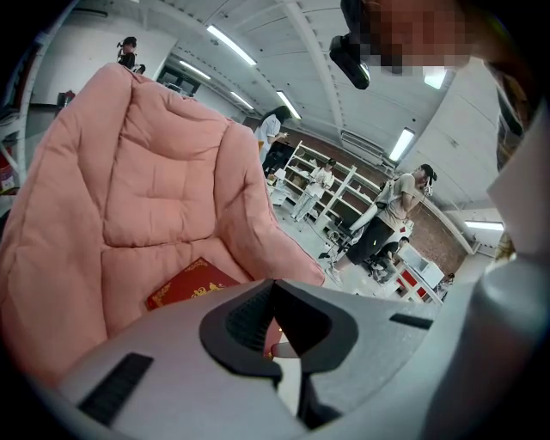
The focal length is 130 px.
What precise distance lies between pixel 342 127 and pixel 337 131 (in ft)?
1.19

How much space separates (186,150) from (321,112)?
13.600 feet

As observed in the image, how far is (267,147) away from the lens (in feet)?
5.66

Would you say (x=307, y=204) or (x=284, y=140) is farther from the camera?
(x=284, y=140)

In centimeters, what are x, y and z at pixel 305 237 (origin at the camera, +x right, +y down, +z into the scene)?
(64.8, 38.8, 258.3)

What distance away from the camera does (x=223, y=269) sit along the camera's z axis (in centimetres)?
35.7

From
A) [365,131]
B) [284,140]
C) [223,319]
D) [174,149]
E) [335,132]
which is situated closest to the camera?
[223,319]

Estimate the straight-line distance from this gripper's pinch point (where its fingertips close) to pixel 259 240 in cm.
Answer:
26.5

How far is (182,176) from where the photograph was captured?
0.37 metres

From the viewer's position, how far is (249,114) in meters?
4.68

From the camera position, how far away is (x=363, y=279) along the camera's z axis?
233.8 cm

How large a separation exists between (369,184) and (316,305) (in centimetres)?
416.7

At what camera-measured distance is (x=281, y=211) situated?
303.9cm

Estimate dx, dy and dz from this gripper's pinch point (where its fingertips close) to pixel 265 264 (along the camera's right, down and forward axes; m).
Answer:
(-0.029, 0.072, 0.233)

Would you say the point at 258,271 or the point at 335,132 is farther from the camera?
the point at 335,132

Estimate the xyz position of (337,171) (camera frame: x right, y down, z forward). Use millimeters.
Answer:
(1981, -1475, 3675)

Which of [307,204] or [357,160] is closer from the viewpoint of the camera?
[307,204]

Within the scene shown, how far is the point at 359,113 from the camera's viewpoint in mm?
2098

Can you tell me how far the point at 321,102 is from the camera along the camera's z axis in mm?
2529

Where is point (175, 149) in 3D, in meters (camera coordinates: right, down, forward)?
(-0.318, -0.224, 0.333)

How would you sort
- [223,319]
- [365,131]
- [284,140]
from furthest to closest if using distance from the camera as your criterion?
[284,140] > [365,131] > [223,319]

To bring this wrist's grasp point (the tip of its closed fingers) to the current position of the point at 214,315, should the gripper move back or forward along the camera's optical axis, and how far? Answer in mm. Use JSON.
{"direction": "back", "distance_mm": 57}

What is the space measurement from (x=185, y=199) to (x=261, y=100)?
5.50 metres

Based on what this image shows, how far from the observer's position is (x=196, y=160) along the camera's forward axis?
1.324ft

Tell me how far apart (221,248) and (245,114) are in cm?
649.3

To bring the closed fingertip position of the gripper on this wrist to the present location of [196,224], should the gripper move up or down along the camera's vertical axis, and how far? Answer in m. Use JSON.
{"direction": "up", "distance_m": 0.033}

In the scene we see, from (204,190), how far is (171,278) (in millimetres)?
308
